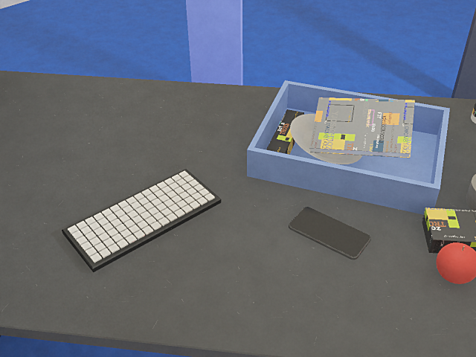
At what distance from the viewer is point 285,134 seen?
132.3cm

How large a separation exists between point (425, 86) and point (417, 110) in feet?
5.711

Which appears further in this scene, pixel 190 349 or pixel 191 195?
pixel 191 195

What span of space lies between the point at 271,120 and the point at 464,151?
1.495 ft

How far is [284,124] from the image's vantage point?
4.438 feet

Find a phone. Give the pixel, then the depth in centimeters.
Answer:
(330, 233), 112.7 centimeters

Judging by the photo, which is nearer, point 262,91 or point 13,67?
point 262,91

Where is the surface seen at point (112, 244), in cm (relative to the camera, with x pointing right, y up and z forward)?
(-24.2, -12.7, 110.1)

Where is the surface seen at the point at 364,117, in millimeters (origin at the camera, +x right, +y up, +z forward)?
(280, 135, 1267)

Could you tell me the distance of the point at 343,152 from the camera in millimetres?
1244

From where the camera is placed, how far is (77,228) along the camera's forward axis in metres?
1.132

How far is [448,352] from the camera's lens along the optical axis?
93.3 cm

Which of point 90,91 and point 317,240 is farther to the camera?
point 90,91

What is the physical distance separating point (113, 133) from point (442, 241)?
31.45 inches

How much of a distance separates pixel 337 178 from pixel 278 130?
0.702 feet

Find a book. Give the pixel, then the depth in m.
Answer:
(363,127), 1.253 m

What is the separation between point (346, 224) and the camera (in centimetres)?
114.6

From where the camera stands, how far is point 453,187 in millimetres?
1237

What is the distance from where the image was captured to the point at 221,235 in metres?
1.137
